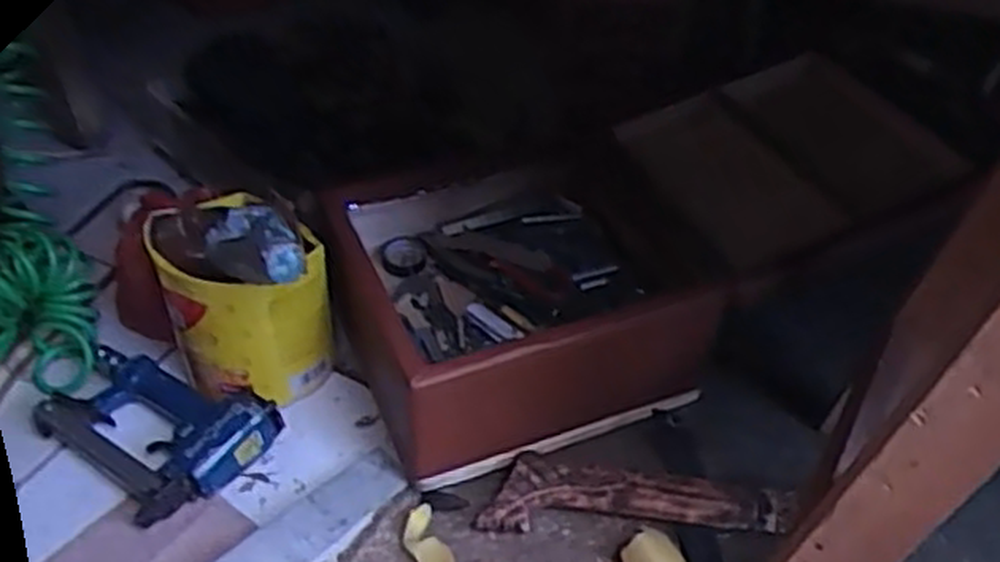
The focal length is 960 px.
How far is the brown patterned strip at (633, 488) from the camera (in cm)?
81.7
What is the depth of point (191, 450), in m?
0.845
